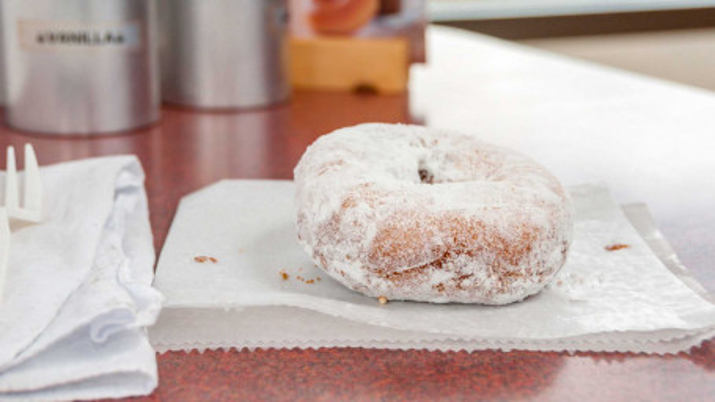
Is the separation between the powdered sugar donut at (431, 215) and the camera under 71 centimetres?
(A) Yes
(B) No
A
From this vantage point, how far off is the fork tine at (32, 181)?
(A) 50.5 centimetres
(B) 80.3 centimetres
A
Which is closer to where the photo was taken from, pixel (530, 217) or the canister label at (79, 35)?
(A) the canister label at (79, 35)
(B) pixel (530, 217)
B
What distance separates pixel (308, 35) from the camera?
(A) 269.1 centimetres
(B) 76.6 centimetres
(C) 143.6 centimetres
B
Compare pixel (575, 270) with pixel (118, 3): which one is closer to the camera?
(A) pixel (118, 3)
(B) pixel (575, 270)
B
